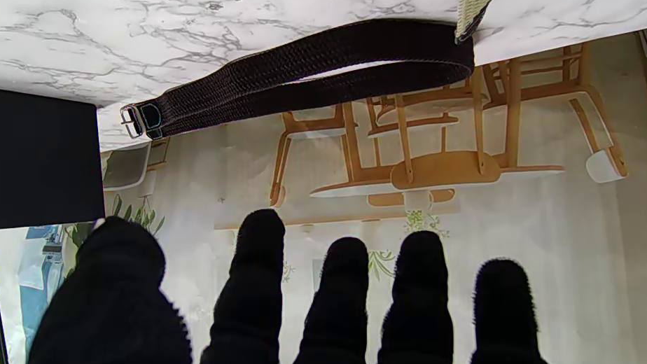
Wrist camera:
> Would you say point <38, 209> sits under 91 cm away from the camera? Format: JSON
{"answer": true}
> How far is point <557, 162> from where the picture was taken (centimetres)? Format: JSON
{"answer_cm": 61.6}
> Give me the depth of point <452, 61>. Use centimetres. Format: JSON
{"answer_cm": 33.9}
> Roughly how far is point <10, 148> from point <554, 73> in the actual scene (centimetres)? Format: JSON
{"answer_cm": 75.6}
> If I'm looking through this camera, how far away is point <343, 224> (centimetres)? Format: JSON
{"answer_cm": 70.3}
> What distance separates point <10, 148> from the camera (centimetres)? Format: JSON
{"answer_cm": 40.2}
